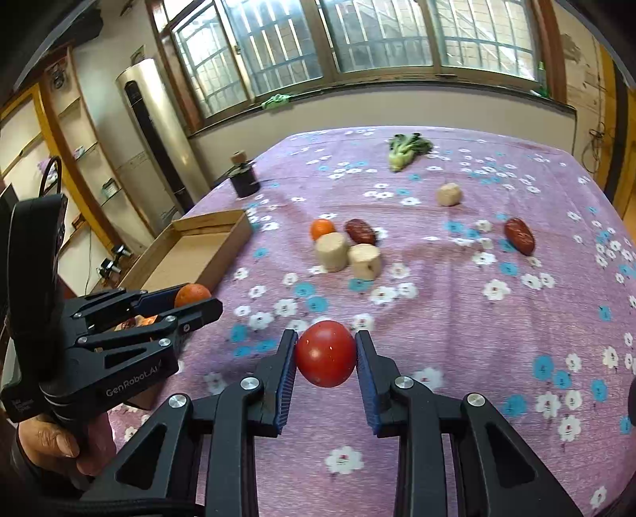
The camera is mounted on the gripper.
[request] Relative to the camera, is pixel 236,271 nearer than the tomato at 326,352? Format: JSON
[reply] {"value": false}
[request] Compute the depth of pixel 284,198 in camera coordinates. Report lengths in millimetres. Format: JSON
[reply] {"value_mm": 413}
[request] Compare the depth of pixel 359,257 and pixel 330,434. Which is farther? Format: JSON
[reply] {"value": "pixel 359,257"}
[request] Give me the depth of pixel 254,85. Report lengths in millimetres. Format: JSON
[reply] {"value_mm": 1368}
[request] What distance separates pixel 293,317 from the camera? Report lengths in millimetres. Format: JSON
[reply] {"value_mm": 235}
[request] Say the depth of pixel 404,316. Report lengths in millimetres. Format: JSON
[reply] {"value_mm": 204}
